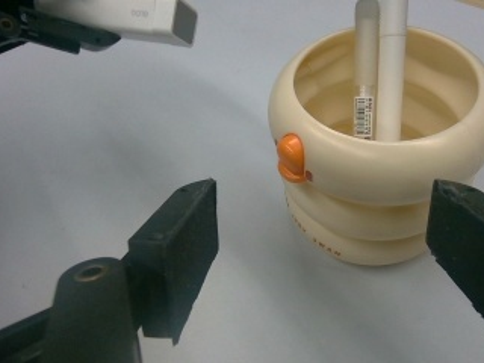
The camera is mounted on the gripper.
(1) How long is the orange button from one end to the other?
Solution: Approximately 2.0 centimetres
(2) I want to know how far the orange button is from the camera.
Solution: Approximately 13.1 centimetres
